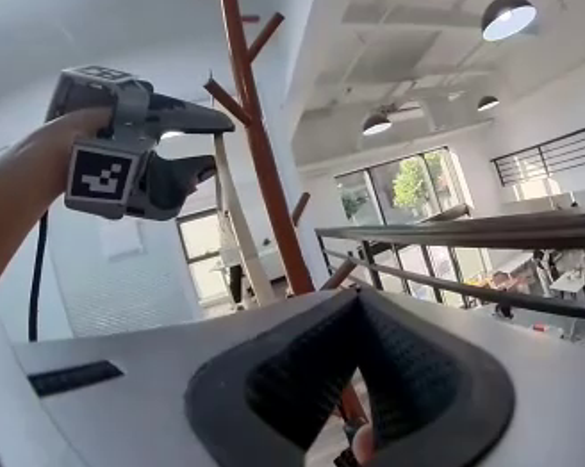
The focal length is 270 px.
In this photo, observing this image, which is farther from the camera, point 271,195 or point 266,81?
point 266,81

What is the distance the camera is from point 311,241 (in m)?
2.346

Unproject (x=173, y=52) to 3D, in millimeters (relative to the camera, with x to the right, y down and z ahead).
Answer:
(-1197, -1576, 2128)

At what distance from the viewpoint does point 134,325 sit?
7.340 feet

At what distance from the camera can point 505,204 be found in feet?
19.767

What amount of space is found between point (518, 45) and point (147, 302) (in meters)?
7.650

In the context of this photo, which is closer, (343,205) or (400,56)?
(400,56)

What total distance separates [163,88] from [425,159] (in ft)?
20.519

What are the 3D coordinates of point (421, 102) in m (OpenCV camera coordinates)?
(2.382, -2.404, 4.210)

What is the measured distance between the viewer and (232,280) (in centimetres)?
458.2

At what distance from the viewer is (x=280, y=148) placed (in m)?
2.286

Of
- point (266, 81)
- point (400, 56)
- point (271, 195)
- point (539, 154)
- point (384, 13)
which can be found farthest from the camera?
point (539, 154)

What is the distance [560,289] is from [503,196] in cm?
318.8

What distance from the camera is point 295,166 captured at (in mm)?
2306

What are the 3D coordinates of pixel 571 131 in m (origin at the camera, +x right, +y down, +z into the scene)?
(5.746, -1.789, 3.422)

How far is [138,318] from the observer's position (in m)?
2.238

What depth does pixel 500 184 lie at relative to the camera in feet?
19.799

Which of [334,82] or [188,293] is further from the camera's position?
[334,82]

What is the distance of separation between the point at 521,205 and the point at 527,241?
7460 mm

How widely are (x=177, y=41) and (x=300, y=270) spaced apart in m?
2.724

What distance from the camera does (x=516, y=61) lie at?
12.561ft

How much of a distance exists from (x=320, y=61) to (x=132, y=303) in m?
2.405

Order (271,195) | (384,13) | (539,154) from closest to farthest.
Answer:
1. (271,195)
2. (384,13)
3. (539,154)
